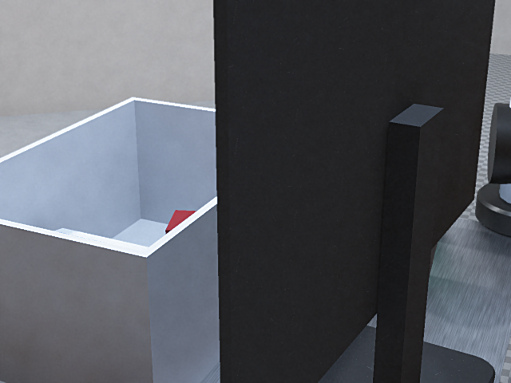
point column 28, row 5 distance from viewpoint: 144.2 in
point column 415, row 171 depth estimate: 25.9 in
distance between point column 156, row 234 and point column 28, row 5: 110.9 in
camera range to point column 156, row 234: 43.8 in
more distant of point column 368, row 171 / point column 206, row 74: Point column 206, row 74
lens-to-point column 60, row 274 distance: 28.9 in
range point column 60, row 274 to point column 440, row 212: 14.4 in
